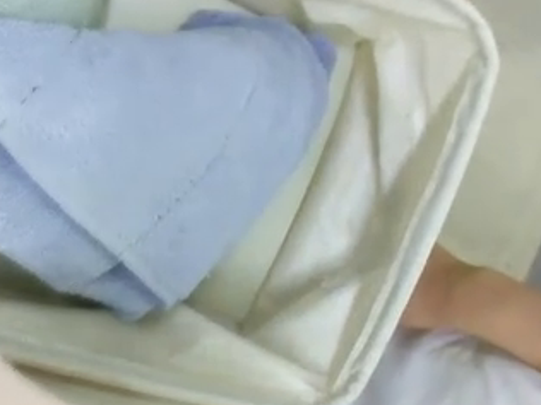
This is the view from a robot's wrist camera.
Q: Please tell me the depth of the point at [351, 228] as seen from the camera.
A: Its depth is about 37.0 centimetres.
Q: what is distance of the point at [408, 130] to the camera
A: About 34.6 centimetres from the camera.
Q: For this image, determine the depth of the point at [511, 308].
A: Maybe 44.1 centimetres.
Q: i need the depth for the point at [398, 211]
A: Approximately 33.8 centimetres.
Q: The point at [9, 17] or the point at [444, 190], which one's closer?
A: The closer one is the point at [9, 17].
